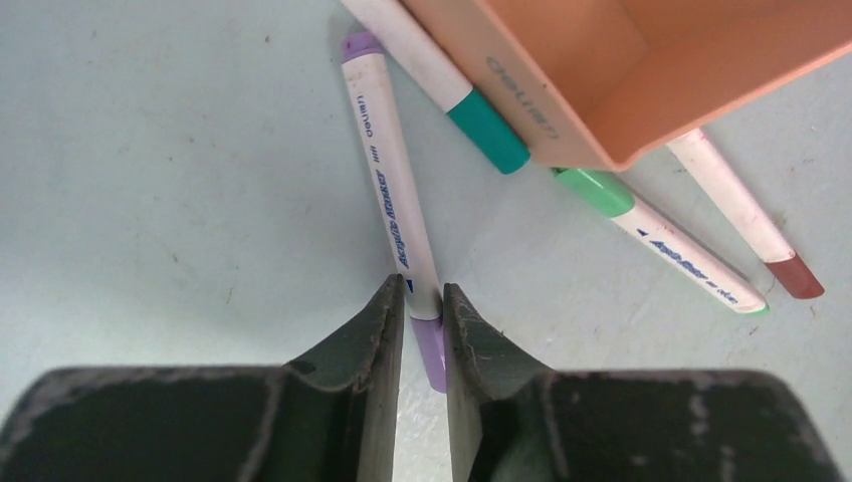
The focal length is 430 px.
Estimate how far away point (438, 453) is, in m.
0.171
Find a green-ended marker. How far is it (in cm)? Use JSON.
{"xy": [596, 185], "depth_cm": 15.4}
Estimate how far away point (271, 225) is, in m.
0.137
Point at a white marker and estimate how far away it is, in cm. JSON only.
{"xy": [365, 67], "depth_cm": 12.7}
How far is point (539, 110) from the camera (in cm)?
12.1
